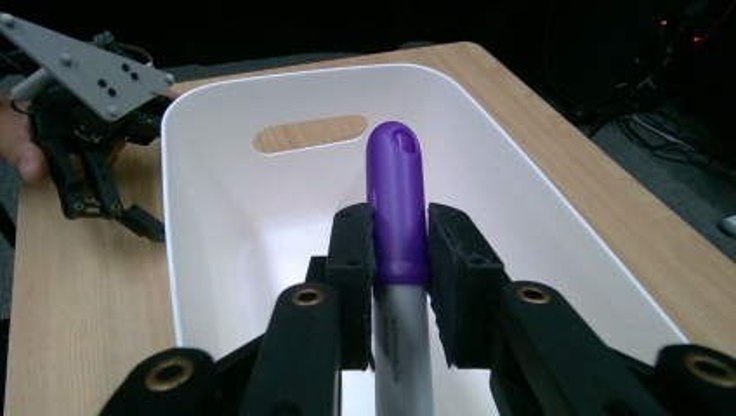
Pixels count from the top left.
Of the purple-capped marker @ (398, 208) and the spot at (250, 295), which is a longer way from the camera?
The spot at (250, 295)

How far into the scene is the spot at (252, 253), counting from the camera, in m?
0.303 m

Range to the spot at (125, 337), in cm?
26.2 cm

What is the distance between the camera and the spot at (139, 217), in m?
0.279 m

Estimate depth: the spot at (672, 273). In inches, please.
14.0 in

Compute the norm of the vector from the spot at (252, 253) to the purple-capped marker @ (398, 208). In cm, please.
22.8 cm

